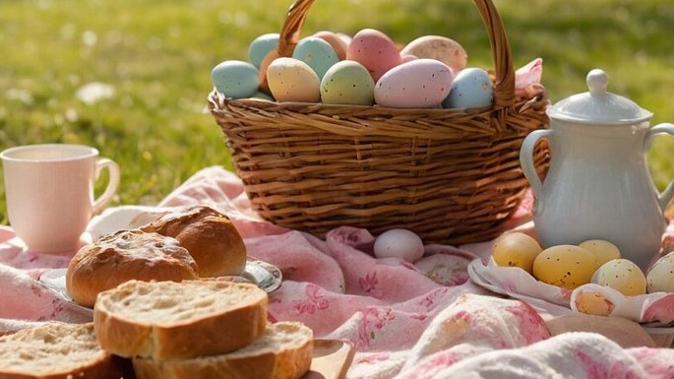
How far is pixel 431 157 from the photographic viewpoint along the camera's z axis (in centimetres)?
360

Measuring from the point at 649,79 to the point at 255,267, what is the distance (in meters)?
3.97

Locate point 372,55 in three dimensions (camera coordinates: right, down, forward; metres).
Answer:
(0.10, -0.37, 3.70)

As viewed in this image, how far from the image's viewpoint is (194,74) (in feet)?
23.7

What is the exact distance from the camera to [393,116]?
346 centimetres

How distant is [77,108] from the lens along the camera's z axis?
6.16 metres

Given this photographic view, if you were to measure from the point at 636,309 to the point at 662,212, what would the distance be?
0.52 m

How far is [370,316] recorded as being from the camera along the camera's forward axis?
3126mm

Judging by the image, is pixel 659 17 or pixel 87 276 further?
pixel 659 17

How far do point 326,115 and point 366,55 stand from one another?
301 millimetres

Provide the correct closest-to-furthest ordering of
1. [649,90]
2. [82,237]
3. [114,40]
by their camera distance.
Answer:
1. [82,237]
2. [649,90]
3. [114,40]

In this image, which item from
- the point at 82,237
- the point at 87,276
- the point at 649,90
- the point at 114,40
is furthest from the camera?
the point at 114,40

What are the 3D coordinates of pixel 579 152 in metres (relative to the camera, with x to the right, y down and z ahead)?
(0.60, -0.09, 3.31)

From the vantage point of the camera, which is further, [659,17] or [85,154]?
[659,17]

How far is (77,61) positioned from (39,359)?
5124 millimetres

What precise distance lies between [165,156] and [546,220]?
225 centimetres

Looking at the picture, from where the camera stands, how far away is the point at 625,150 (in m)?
3.28

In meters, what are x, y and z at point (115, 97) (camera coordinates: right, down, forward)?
(-1.05, -0.44, 6.53)

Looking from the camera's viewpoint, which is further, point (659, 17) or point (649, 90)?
point (659, 17)

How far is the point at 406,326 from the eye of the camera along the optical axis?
3.09m

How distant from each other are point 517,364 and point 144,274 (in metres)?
0.92

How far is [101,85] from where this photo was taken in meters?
6.79

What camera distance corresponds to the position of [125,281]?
3.02 metres
